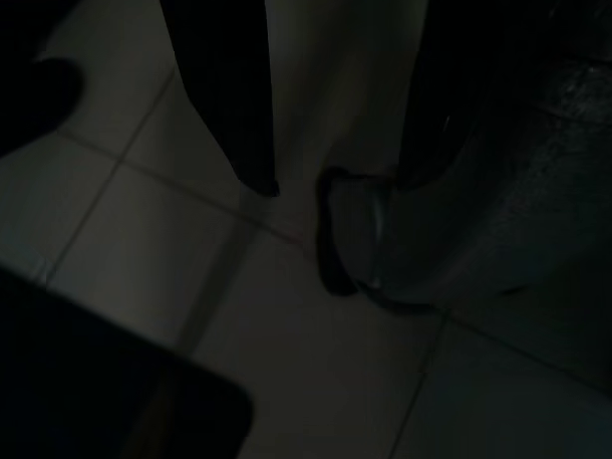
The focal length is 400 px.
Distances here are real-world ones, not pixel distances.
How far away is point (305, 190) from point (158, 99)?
1.027ft

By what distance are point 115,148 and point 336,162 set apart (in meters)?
0.378

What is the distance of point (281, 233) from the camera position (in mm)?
622

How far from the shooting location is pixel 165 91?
69.7 centimetres

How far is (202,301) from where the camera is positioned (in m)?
0.603

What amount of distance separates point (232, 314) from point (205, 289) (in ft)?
0.189

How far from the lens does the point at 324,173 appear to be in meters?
0.640

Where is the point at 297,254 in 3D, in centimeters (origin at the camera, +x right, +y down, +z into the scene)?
(-1.3, 3.9, 61.2)

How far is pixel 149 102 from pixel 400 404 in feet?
2.104

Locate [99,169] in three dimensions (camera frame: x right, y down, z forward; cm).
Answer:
(-34.9, -10.2, 66.6)

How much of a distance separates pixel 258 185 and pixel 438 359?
56.5 centimetres

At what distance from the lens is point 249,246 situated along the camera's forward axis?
61.9 cm

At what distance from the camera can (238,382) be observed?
0.577m

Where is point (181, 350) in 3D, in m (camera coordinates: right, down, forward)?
(-0.187, 0.180, 0.589)

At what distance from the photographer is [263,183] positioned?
0.095 m

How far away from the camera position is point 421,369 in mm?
579

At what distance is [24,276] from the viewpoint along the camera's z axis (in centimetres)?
62.4

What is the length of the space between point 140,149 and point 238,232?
0.228 m
